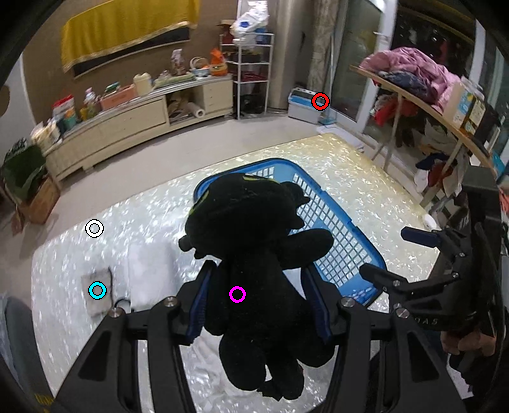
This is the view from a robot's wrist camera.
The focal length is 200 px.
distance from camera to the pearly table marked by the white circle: 14 inches.
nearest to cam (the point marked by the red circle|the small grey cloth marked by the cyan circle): The small grey cloth marked by the cyan circle.
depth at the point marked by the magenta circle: 3 inches.
